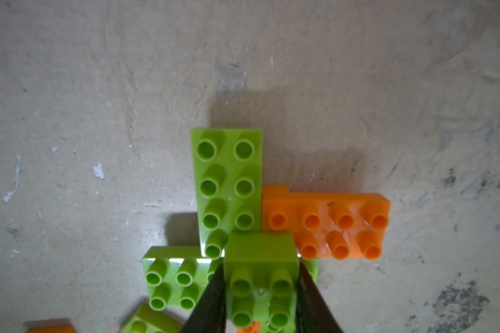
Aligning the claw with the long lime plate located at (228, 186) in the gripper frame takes 1.5 cm to the left and 4.1 cm up.
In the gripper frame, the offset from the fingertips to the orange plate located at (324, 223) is 3.3 cm to the right, 2.1 cm up and 1.1 cm forward.
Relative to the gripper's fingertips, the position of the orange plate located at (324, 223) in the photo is higher.
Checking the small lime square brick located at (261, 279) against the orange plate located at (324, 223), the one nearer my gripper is the small lime square brick.
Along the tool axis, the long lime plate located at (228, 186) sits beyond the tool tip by 1.2 cm.
